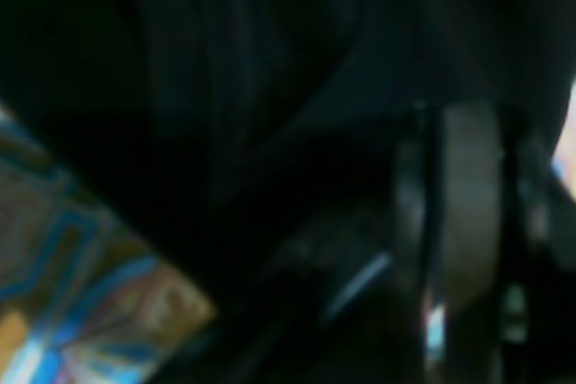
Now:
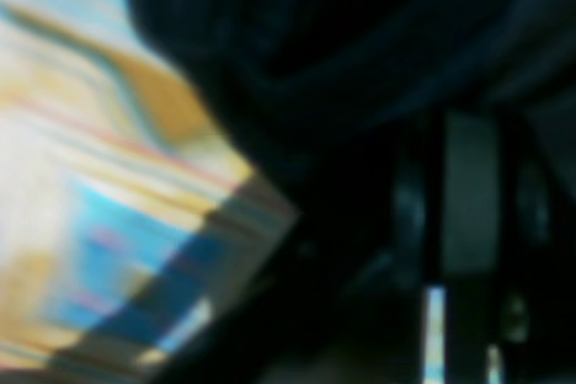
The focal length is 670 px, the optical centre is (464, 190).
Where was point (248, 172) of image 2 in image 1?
out of view
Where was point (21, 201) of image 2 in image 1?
out of view
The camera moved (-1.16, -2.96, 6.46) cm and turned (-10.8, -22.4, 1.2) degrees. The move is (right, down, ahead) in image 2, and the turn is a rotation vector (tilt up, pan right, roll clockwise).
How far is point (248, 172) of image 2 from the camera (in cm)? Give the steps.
In image 1: out of view, so can't triangulate
Depth by eye: about 11.5 cm
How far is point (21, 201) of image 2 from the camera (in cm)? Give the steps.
In image 1: out of view, so can't triangulate
Depth by eye: about 11.2 cm
